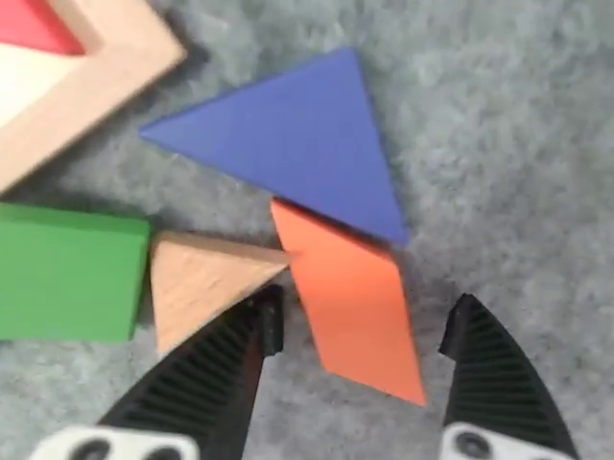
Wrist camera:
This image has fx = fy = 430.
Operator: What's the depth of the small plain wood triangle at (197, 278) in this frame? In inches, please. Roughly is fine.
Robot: 4
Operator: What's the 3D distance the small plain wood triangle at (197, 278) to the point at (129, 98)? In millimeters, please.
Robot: 44
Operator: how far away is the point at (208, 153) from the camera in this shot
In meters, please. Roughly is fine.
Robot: 0.09
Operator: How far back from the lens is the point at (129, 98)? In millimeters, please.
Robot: 89
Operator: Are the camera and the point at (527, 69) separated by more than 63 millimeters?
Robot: Yes
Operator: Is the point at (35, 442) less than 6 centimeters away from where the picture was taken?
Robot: No
